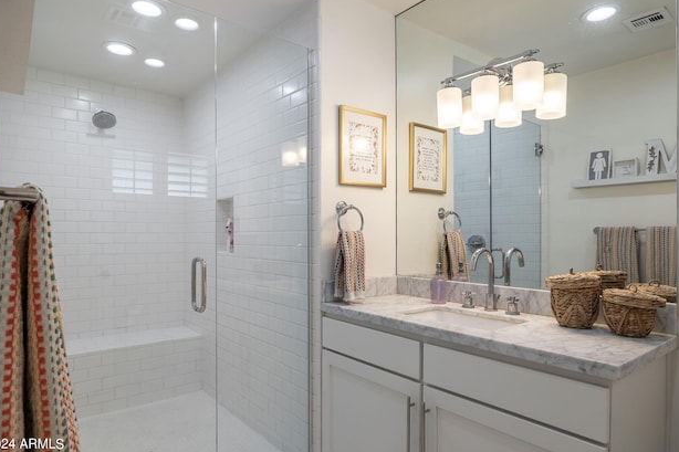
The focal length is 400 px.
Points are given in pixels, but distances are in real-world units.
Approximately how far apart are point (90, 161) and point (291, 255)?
1.22 metres

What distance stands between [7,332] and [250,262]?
1887mm

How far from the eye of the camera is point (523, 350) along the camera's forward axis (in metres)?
1.31

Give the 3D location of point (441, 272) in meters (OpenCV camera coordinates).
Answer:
(0.58, 0.26, 2.29)

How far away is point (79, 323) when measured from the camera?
2160 mm

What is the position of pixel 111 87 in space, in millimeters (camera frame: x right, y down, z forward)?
(-1239, -750, 2200)

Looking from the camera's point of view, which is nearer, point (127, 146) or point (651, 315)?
point (651, 315)

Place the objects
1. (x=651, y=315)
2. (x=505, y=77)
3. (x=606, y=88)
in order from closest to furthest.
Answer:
(x=651, y=315) → (x=606, y=88) → (x=505, y=77)

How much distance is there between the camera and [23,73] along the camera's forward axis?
0.84 meters

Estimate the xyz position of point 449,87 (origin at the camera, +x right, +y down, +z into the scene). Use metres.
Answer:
(0.62, -0.77, 2.27)

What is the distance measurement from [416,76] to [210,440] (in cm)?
241

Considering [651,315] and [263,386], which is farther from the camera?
[263,386]

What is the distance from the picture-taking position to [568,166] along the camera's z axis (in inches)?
70.5

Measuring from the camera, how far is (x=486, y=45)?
216cm

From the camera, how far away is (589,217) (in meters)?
1.72

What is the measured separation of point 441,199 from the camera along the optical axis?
238cm

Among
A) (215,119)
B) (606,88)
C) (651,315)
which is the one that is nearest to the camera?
(651,315)

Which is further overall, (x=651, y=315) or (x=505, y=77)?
(x=505, y=77)

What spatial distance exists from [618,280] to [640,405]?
1.55 feet

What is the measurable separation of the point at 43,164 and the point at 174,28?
978mm

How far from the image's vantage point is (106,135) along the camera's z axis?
2.25 metres

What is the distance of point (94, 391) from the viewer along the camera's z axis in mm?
2163

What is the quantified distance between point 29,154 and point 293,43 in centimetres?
146
